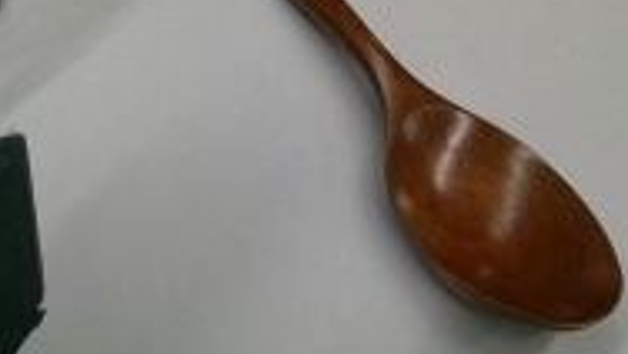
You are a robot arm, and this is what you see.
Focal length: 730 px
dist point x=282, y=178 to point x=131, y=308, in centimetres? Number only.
4.8
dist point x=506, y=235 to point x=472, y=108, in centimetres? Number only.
5.0
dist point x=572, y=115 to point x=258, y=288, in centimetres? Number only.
10.2
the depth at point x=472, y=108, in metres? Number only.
0.203
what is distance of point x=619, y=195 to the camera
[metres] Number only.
0.190
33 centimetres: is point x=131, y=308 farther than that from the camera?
No
